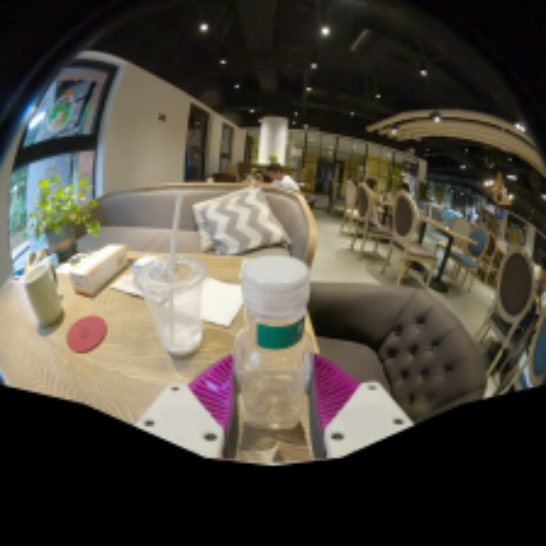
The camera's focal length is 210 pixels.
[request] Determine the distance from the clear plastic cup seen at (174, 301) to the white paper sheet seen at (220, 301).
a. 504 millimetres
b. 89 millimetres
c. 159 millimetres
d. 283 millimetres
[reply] c
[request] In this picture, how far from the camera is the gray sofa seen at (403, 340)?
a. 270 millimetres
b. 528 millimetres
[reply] b
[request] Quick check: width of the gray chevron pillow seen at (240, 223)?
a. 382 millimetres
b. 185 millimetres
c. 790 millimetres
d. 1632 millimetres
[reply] a
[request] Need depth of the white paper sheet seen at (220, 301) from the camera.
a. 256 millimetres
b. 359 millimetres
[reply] b
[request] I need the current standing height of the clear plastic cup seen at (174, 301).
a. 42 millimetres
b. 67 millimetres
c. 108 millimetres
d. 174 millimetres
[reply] c
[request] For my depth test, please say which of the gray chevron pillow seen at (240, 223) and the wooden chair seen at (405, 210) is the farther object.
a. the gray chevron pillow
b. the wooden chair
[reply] b
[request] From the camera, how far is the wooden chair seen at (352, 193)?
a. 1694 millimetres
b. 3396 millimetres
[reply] b
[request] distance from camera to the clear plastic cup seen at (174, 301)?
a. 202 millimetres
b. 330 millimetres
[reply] a
